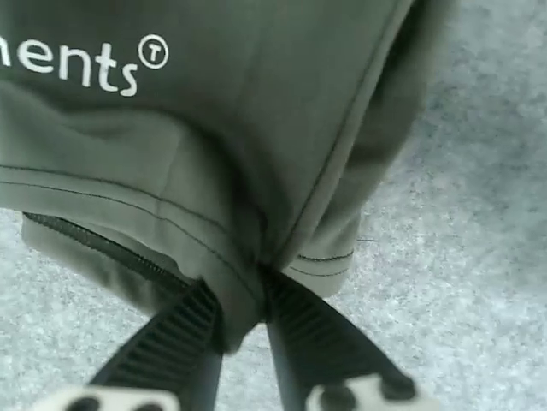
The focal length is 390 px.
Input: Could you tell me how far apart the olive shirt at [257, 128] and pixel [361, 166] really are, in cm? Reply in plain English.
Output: The olive shirt at [257, 128] and pixel [361, 166] sit about 4.3 cm from each other.
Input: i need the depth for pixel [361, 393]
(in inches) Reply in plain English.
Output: The camera sees pixel [361, 393] at a depth of 2.9 in.
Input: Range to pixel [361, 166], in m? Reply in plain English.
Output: Along the camera's viewing axis, pixel [361, 166] is 0.150 m out.
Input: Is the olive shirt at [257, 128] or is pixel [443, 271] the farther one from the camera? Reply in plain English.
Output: Of the olive shirt at [257, 128] and pixel [443, 271], the camera is farther from pixel [443, 271].
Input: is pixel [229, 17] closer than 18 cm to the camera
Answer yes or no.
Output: Yes.
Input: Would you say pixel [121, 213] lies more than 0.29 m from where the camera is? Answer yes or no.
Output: No.
